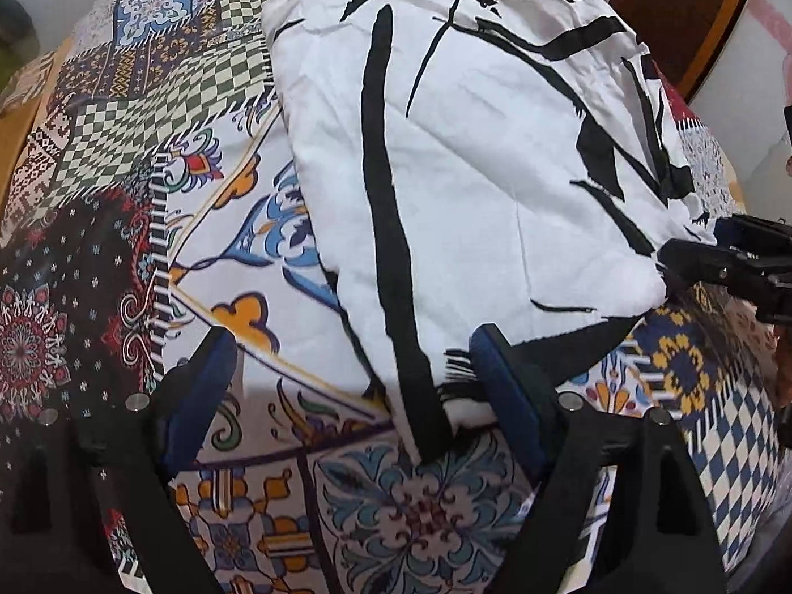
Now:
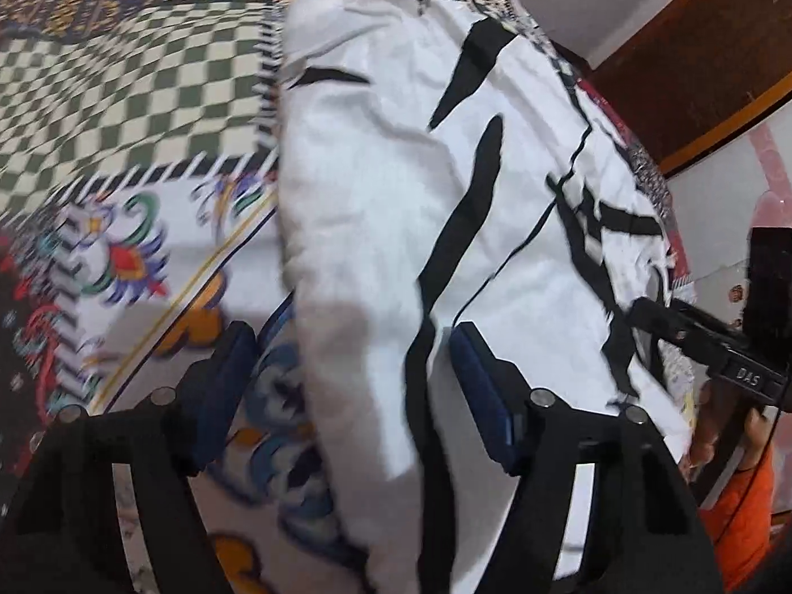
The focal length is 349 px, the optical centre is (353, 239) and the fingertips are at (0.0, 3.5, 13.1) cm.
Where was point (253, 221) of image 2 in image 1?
[268, 120]
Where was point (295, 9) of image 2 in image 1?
[264, 14]
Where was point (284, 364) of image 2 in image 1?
[291, 183]
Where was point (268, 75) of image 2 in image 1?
[269, 60]
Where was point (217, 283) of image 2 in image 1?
[253, 162]
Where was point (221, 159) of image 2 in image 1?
[246, 100]
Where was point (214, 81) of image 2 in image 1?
[238, 74]
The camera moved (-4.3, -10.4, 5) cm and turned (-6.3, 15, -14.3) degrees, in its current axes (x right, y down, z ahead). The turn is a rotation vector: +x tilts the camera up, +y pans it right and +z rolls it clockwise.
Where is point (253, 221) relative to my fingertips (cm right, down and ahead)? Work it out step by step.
Same point in image 1: (268, 120)
Lens distortion: too large to triangulate
Depth by eye ≈ 12.4 cm
Right of the camera ≈ -3.7 cm
Down from the camera ≈ -0.7 cm
Offset = (right, down, depth) - fingertips = (-3.7, -0.7, 12.4) - (0.0, 3.5, 13.1) = (-3.7, -4.2, -0.7) cm
Would closing now pinch that exact spot? no
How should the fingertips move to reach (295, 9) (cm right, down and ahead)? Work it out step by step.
Same point in image 1: (264, 14)
Lens distortion: too large to triangulate
Depth by eye ≈ 11.3 cm
Right of the camera ≈ -2.3 cm
Down from the camera ≈ -9.0 cm
Offset = (right, down, depth) - fingertips = (-2.3, -9.0, 11.3) - (0.0, 3.5, 13.1) = (-2.3, -12.5, -1.8) cm
Would closing now pinch that exact spot? no
